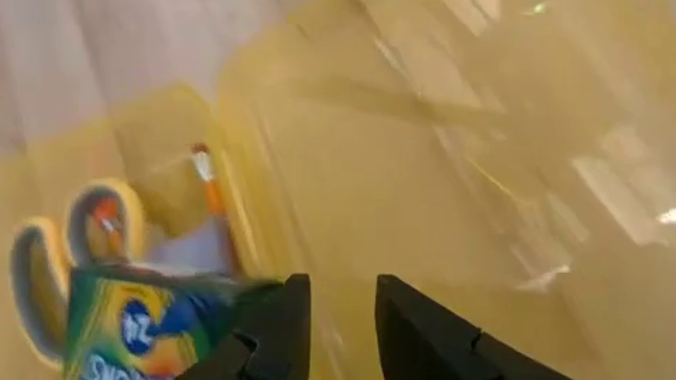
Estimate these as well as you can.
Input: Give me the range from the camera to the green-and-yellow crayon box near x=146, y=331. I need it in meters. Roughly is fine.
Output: 0.14
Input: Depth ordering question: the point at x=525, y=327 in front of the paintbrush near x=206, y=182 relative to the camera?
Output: Yes
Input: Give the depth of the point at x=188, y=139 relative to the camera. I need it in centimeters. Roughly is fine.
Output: 22
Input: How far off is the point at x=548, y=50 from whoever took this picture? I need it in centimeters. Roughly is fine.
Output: 21
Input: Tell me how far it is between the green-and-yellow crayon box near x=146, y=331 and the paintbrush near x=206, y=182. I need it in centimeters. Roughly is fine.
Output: 9
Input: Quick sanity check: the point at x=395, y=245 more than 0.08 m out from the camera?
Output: Yes
